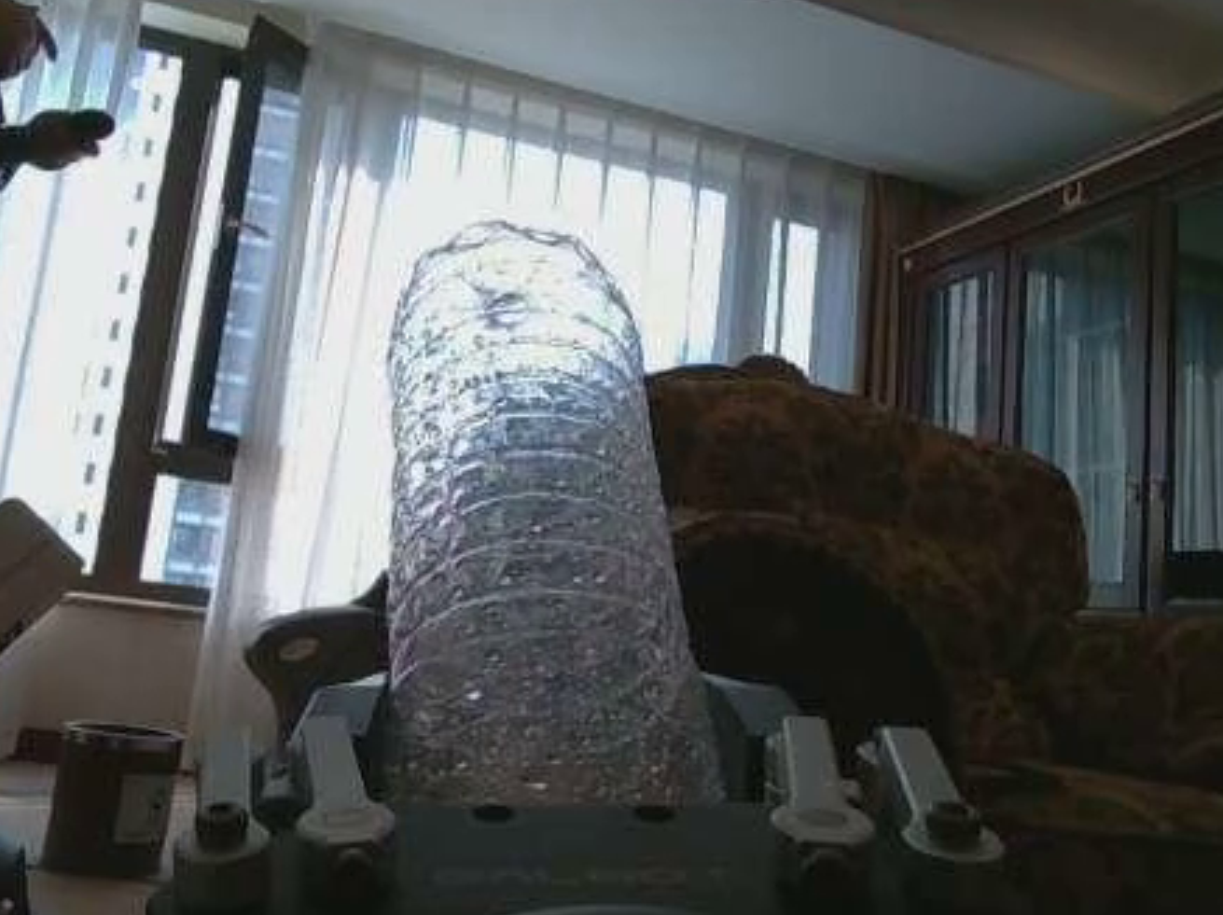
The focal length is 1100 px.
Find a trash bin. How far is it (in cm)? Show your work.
Pixel: (118, 815)
Edges: (55, 790), (168, 811)
Size in the image = sqrt((168 - 55)^2 + (811 - 790)^2) = 115 px
True size: about 18.7 cm
Distance from the camera = focal length * true size / size in the image = 1100 * 18.7 / 115 = 178.9 cm
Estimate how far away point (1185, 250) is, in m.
2.79
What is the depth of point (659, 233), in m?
3.77
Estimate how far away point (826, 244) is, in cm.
397.7
